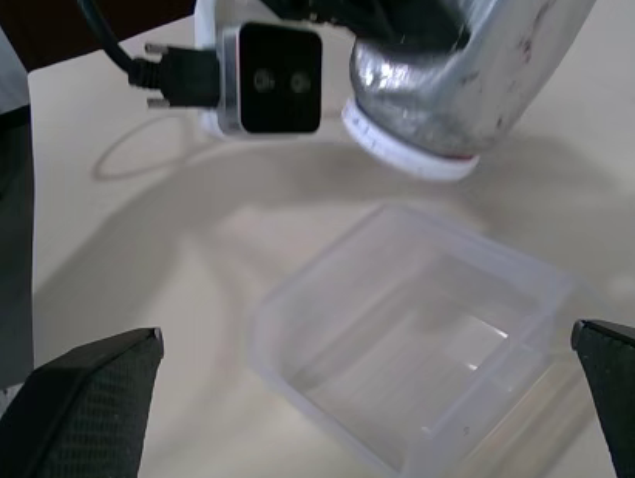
the surface at (195, 152) depth: 47.6 cm
farther one between the surface at (138, 147) and the surface at (186, 265): The surface at (138, 147)
distance from camera to the surface at (458, 84): 15.5 cm
depth at the surface at (281, 112): 23.8 cm
the surface at (243, 282) observed depth: 35.2 cm
the surface at (61, 184) / the surface at (138, 147) distance: 6.6 cm
the surface at (458, 84)–the surface at (186, 265) distance: 25.6 cm
